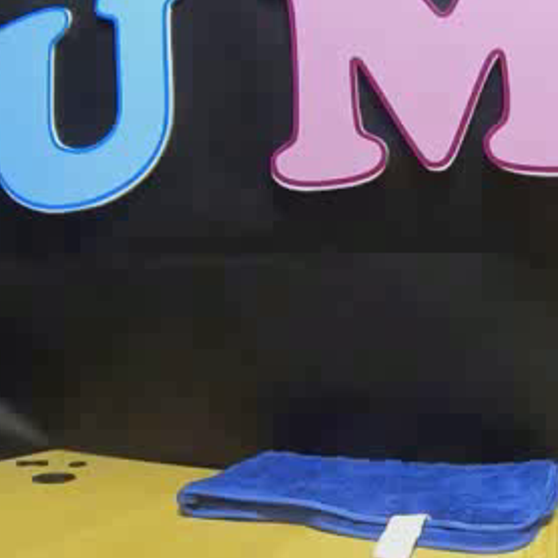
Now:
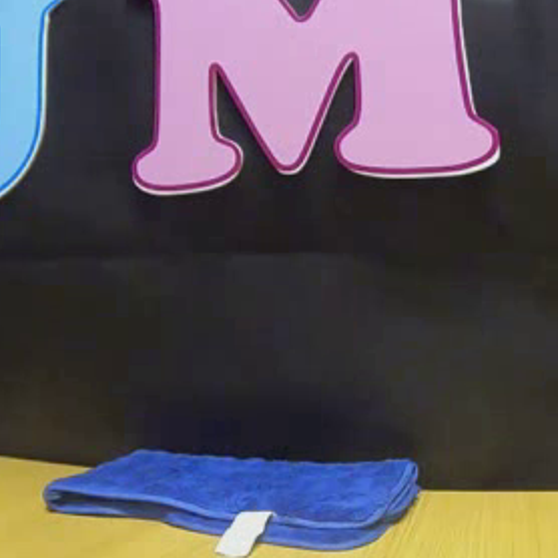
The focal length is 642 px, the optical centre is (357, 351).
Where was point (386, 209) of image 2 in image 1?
[523, 209]
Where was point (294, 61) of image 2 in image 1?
[438, 56]
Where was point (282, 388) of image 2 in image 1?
[425, 388]
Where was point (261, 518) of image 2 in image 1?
[417, 522]
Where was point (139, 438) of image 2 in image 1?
[269, 440]
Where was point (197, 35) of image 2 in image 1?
[335, 28]
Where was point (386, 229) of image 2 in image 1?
[526, 229]
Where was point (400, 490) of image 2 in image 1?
[549, 492]
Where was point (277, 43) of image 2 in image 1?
[420, 38]
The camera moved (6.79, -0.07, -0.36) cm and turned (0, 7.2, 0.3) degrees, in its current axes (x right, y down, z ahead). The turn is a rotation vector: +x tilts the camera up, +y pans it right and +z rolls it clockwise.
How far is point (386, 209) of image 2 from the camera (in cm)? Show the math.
In image 1: (523, 209)
Lens distortion: too large to triangulate
Estimated depth ≈ 61.1 cm
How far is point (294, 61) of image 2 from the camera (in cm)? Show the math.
In image 1: (438, 56)
Lens distortion: too large to triangulate
Estimated depth ≈ 58.4 cm
